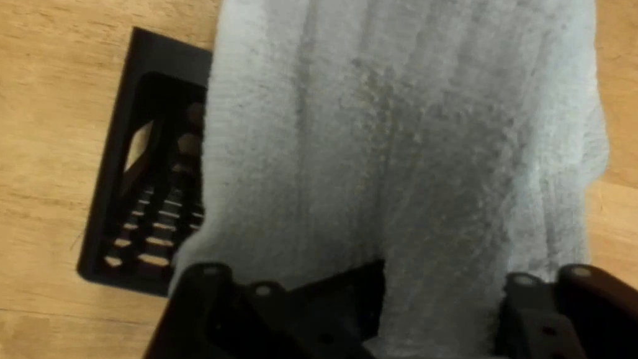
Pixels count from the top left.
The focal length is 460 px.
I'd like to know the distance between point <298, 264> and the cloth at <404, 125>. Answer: 5.7 cm
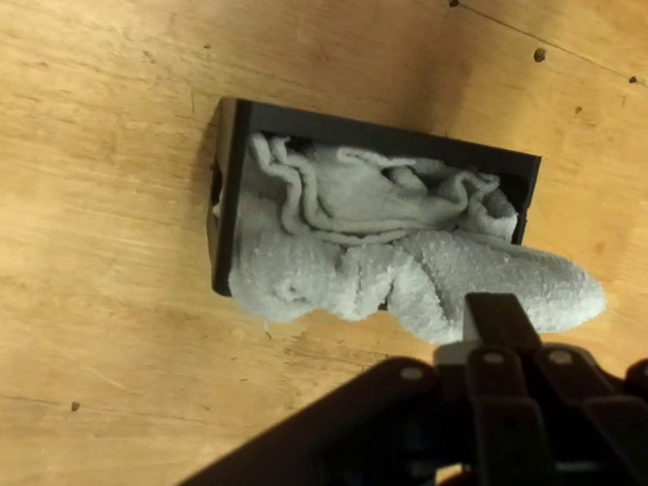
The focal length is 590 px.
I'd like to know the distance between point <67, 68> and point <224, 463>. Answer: 29.6 cm
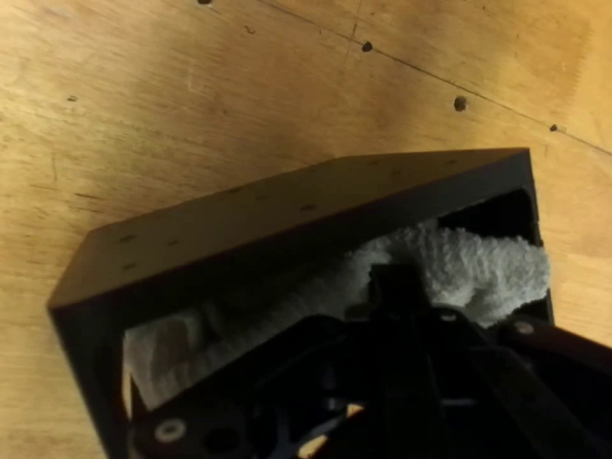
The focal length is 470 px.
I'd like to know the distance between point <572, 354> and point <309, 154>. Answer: 17.3 cm
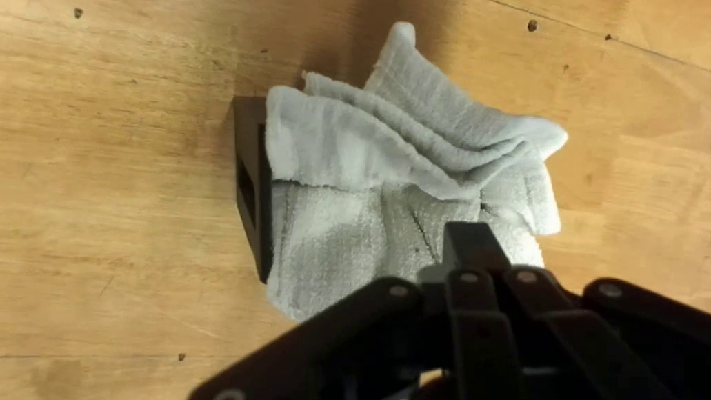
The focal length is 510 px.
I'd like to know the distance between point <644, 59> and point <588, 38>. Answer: 6.7 cm
